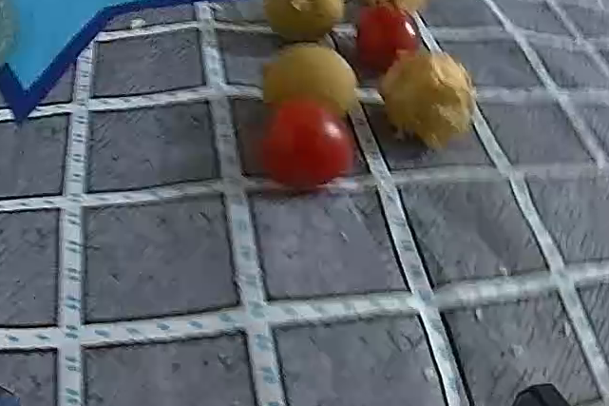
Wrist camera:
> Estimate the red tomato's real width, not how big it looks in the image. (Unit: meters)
0.024 metres
